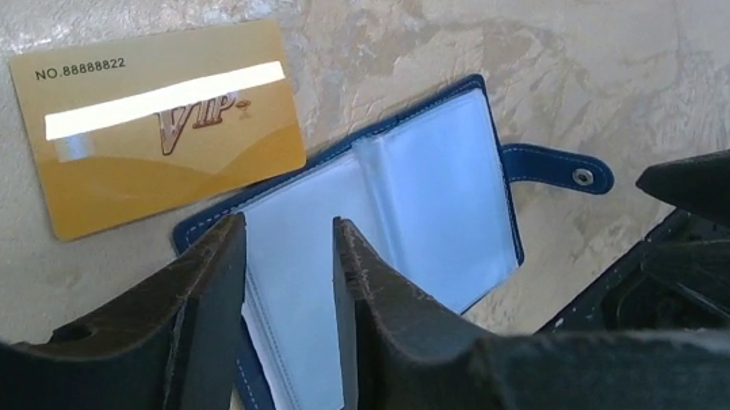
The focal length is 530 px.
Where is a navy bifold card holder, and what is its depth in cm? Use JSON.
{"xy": [423, 177], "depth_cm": 22.0}
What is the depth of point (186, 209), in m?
0.175
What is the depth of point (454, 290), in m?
0.237
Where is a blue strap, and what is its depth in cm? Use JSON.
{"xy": [534, 164], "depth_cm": 25.9}
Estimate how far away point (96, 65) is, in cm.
15.6
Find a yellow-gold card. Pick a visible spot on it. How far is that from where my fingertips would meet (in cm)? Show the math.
Where the fingertips would meet: pixel (286, 229), depth ≈ 14.8 cm
Yellow-gold card: pixel (146, 125), depth ≈ 16.5 cm
Forward = object depth − fingertip depth = 16.5 − 14.8 = 1.7 cm
Right of the fingertips ≈ -4.5 cm
Down from the fingertips ≈ -3.0 cm
Total distance = √(forward² + right² + down²) = √(1.7² + (-4.5)² + (-3.0)²) = 5.7 cm
